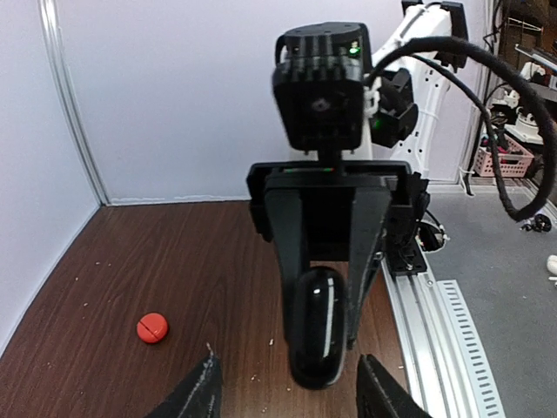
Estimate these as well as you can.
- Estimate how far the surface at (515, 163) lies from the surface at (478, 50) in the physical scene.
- Roughly 0.875 metres.
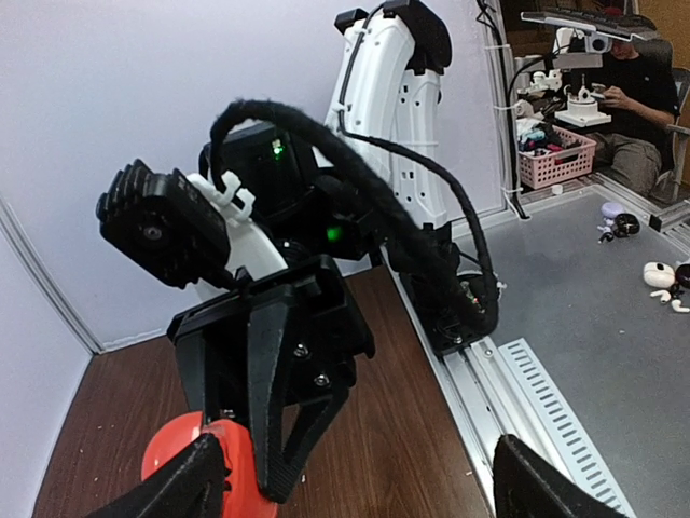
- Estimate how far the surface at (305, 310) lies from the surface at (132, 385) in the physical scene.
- Roughly 0.597 metres.
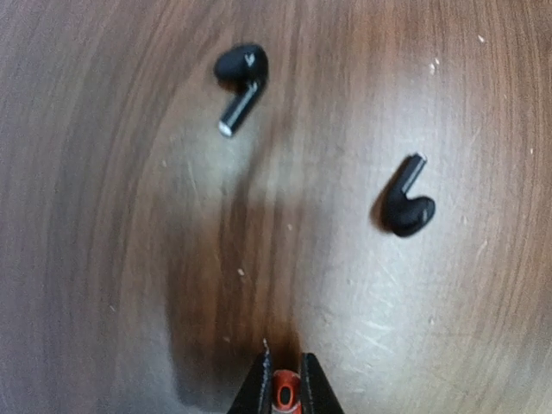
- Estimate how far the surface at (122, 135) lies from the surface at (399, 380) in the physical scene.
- Roughly 0.147 metres.
